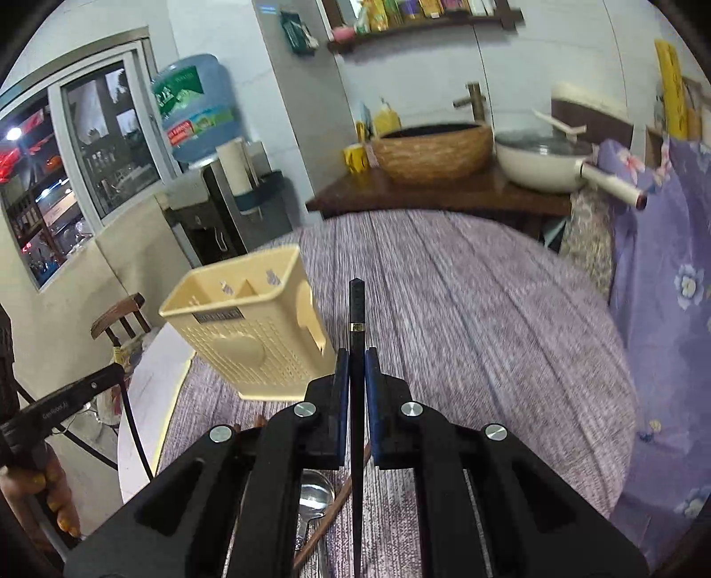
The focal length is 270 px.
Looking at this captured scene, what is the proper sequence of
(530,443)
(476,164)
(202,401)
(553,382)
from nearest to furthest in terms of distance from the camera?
(530,443), (553,382), (202,401), (476,164)

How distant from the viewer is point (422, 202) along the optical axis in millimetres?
678

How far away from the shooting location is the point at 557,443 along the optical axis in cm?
16.8

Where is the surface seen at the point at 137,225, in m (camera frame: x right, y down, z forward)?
(-0.822, -0.230, 0.763)

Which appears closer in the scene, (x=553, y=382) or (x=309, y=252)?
(x=553, y=382)

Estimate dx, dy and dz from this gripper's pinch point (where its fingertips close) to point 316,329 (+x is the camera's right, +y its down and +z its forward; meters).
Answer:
(-0.041, 0.006, 0.142)

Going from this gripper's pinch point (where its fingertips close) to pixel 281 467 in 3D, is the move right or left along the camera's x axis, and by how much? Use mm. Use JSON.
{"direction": "left", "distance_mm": 18}

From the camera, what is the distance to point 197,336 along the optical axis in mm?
227

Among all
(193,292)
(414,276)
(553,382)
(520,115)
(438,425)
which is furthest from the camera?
(520,115)

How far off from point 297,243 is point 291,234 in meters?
0.063

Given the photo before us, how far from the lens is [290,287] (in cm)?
20.3

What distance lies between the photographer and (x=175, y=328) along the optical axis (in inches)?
8.78

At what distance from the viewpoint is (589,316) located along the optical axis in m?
0.255

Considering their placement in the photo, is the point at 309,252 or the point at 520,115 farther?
the point at 520,115

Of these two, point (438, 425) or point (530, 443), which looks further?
point (530, 443)

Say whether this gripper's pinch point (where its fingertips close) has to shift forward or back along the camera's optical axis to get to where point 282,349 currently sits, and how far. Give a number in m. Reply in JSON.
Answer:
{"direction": "forward", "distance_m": 0.097}

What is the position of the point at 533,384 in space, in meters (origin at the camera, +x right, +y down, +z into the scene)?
(0.181, 0.100, 0.225)

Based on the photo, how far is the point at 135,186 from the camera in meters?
0.765

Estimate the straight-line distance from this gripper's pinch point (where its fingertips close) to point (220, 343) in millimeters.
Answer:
160

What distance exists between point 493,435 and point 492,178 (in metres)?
0.784

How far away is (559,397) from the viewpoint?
0.659 feet

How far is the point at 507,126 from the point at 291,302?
104.2cm

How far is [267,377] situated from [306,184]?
785 mm

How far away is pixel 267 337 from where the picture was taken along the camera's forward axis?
0.714 feet

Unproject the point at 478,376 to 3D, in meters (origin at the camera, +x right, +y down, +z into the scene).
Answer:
(0.128, 0.093, 0.256)

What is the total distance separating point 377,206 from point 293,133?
15.04 inches

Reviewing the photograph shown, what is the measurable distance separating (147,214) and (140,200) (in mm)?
71
